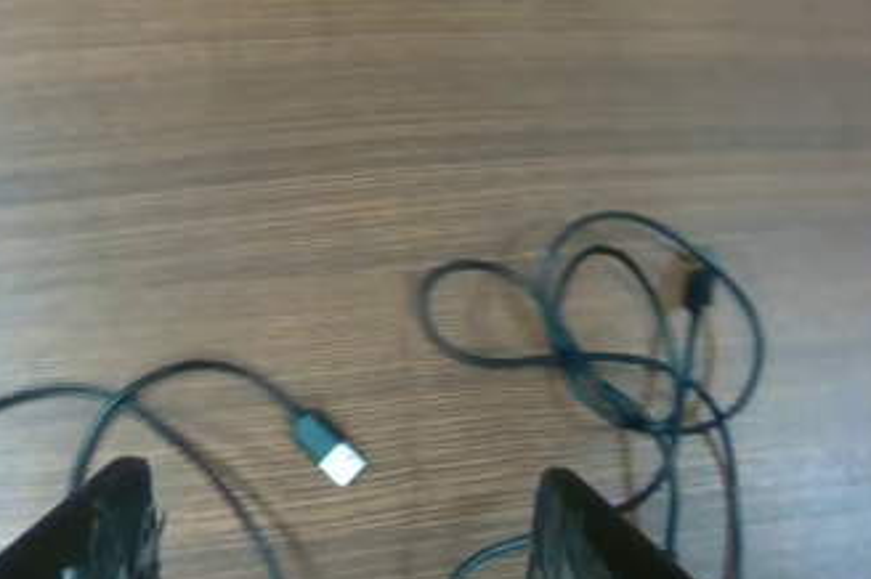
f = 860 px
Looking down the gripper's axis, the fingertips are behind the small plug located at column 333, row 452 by 0.183 meters.
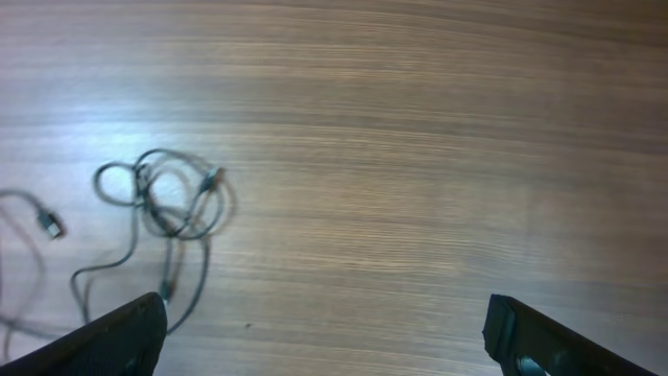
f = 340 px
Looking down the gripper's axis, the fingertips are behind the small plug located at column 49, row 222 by 0.242 meters.
